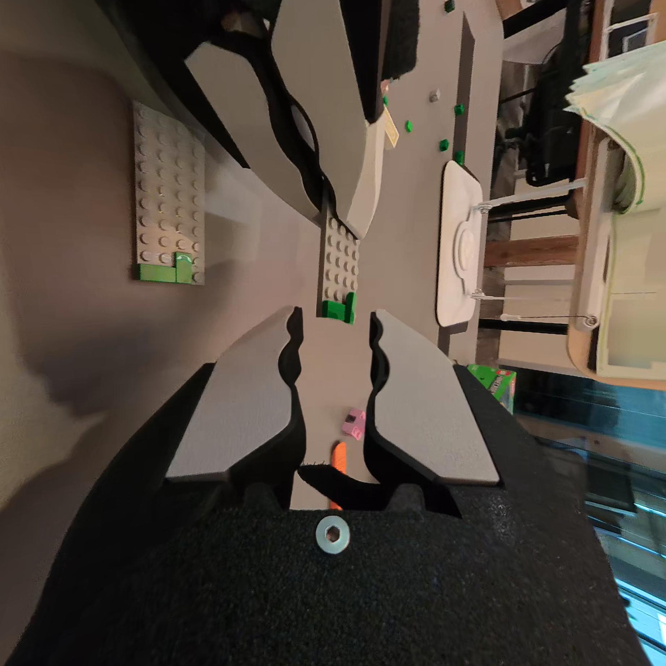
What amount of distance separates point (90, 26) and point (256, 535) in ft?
0.647

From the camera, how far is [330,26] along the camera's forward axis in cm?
8.6

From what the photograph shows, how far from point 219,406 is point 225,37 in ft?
0.409

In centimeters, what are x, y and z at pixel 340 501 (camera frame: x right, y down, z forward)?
(0.6, 13.3, 23.0)

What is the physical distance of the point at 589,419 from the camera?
304.1cm

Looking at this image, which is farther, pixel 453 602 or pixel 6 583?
pixel 6 583

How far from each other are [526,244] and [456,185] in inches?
85.51

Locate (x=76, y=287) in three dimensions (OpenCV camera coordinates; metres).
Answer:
(-0.111, -0.020, 0.127)

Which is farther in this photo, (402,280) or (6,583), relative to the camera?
(402,280)

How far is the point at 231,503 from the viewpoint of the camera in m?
0.065

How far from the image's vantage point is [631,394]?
282.3cm

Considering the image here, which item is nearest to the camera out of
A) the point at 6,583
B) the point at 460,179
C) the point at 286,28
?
the point at 286,28

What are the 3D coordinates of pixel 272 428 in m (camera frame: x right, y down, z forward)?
(-0.015, 0.024, 0.072)

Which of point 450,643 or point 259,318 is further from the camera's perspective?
point 259,318

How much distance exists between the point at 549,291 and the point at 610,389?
1.136 metres

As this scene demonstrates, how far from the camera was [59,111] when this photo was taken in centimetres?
11.8

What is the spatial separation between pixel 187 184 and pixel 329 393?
18.3 centimetres

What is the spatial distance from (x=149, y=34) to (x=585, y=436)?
13.790ft

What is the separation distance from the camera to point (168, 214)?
0.485 ft

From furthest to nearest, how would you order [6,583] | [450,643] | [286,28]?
[6,583], [286,28], [450,643]

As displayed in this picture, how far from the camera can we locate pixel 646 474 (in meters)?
3.785

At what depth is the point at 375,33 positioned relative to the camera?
3.32 inches

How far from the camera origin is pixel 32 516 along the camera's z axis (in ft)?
0.404
